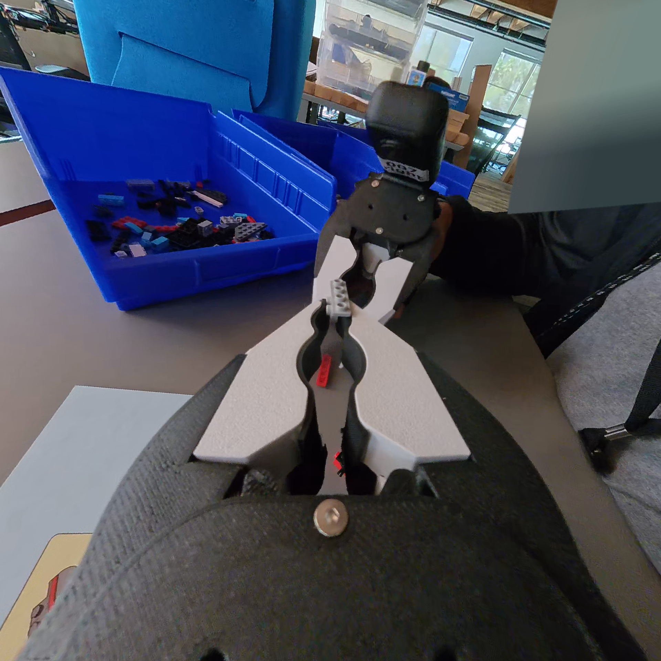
Prompt: More than 0.17 m between the camera and the blue bin at (214, 268)?
Response: yes

Prompt: Nearer to camera: the spot at pixel (38, 16), or the small grey-and-red brick assembly at (339, 296)?
Response: the small grey-and-red brick assembly at (339, 296)

Prompt: Straight-line distance, the blue bin at (214, 268) to the small grey-and-red brick assembly at (339, 296) (meters)?
Response: 0.150 m

Prompt: which is deeper the spot at pixel (77, 420) or the spot at pixel (162, 29)
Response: the spot at pixel (162, 29)

Prompt: distance camera the spot at pixel (46, 422)
Use meters.
Response: 0.155 m

Prompt: Report the depth value at the spot at pixel (263, 54). Use meters.
Response: 0.407 m

Prompt: Tell me the distance from the viewpoint to the spot at pixel (398, 356). Use meters.
Response: 0.094 m

Prompt: How far does the spot at pixel (493, 248) lie from the point of view of this shot (meters)?
Response: 0.353 m

